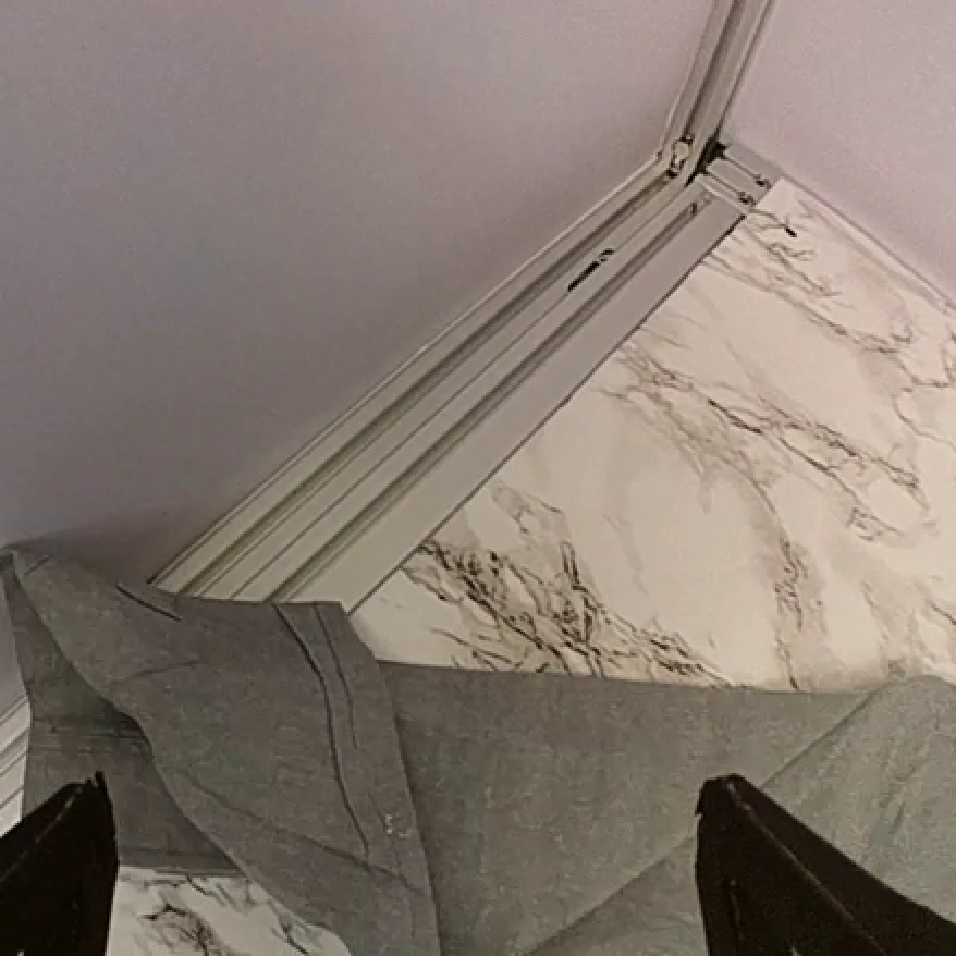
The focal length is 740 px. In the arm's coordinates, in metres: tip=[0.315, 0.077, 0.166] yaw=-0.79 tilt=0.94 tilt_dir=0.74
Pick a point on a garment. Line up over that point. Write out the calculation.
Garment: pixel (423, 809)
Where the gripper would land: (382, 827)
Gap right in the picture ≈ 0.015 m
Gap up in the picture ≈ 0.006 m
Picture right, in the arm's axes = (cos(yaw), sin(yaw)) = (cos(-0.79), sin(-0.79)) = (0.704, -0.710)
Picture up, in the arm's axes = (-sin(yaw), cos(yaw)) = (0.710, 0.704)
Move = gap right * picture right + gap up * picture up = 0.015 * (0.704, -0.710) + 0.006 * (0.710, 0.704) = (0.015, -0.006) m
Target = tip + move = (0.315, 0.077) + (0.015, -0.006) = (0.330, 0.071) m
Distance to move = sqrt(0.015^2 + (-0.006)^2) = 0.016 m
Lined up before the move (within 0.02 m)? 0.016 < 0.02, so yes
